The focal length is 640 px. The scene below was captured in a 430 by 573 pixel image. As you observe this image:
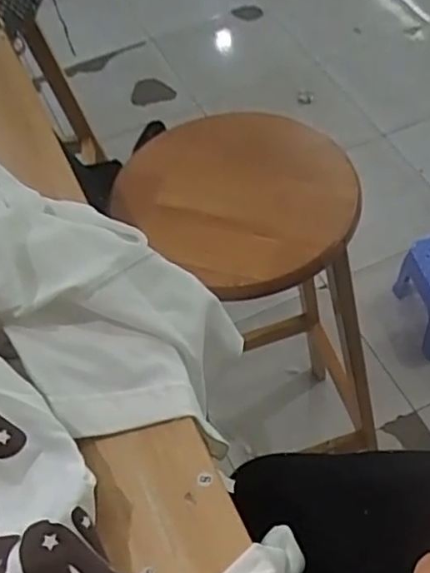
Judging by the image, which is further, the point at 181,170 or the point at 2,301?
the point at 181,170

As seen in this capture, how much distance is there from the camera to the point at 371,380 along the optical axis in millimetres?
1343

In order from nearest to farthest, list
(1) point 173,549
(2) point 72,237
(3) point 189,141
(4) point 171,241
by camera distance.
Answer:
(1) point 173,549 → (2) point 72,237 → (4) point 171,241 → (3) point 189,141

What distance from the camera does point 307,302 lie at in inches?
45.91

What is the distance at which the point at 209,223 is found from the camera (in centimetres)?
74.3

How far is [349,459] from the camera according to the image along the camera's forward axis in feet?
1.819

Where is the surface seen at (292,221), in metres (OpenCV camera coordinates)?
(0.087, -0.066, 0.730)

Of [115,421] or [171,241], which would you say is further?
[171,241]

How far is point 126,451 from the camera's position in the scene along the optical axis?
1.494 feet

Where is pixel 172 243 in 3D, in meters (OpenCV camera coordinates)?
(-0.043, -0.041, 0.732)

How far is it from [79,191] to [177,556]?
36.2cm

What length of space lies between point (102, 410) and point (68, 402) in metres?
0.024

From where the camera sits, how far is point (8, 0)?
1212mm

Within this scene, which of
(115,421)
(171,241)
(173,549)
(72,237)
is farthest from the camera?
(171,241)

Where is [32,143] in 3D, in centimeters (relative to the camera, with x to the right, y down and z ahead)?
(-17.0, -12.7, 67.3)

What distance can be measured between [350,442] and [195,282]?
57.6cm

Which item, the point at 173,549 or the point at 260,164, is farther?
the point at 260,164

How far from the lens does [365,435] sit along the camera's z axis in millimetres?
986

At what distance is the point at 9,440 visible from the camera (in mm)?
423

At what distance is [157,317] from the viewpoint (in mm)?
512

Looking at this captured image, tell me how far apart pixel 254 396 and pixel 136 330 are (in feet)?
2.874

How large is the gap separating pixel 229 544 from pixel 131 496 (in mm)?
78

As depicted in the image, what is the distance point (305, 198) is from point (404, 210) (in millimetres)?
1149
